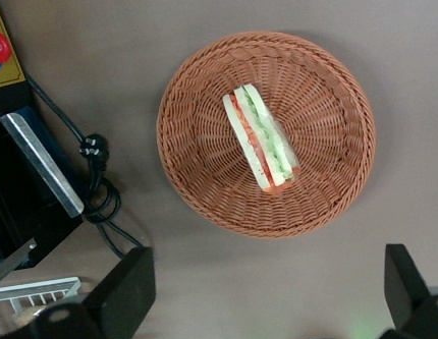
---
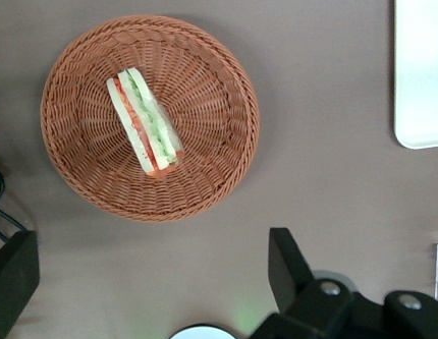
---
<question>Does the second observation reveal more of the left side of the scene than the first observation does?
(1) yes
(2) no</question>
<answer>(2) no</answer>
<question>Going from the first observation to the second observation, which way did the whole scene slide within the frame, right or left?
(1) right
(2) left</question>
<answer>(2) left</answer>
